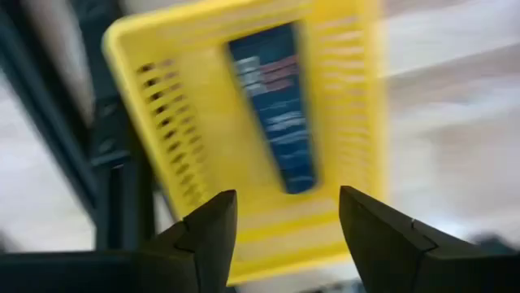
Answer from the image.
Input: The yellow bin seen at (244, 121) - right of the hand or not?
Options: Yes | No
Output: No
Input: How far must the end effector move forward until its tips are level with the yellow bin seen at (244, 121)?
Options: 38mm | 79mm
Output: 79mm
